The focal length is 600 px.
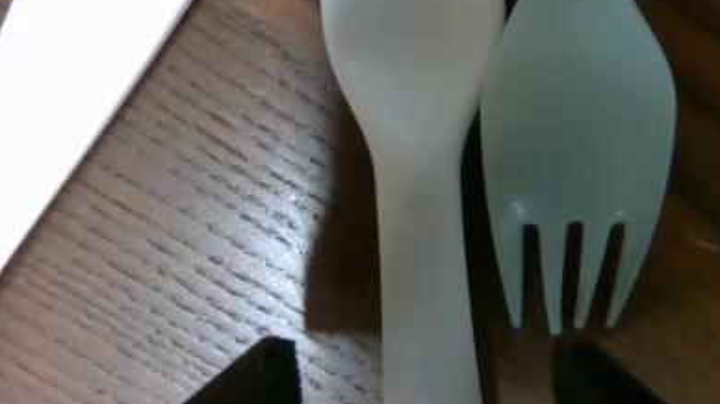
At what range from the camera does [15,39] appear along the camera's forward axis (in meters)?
0.094

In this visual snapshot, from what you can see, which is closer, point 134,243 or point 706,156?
point 706,156

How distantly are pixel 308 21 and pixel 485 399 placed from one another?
2.82 inches

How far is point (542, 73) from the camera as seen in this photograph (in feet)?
0.263

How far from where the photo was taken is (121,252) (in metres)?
0.111

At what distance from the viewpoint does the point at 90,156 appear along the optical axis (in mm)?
105

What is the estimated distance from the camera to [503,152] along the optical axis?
84mm

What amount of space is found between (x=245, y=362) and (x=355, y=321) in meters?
0.027

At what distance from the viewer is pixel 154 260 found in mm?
110

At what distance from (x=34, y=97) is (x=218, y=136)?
29 mm

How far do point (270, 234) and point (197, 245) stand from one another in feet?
0.044

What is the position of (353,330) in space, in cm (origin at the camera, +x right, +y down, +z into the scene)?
(-0.1, 2.2, 10.8)

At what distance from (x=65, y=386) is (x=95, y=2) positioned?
0.074 metres

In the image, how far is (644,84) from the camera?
0.077 metres

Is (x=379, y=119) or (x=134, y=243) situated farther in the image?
(x=134, y=243)

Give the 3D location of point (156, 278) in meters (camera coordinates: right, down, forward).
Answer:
(-0.035, 0.013, 0.111)

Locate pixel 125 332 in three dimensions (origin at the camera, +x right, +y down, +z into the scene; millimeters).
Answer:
(-43, 24, 117)

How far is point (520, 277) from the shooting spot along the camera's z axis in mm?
95

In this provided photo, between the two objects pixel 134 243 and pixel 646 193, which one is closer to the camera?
pixel 646 193

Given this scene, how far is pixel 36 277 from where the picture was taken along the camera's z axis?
11.6 centimetres
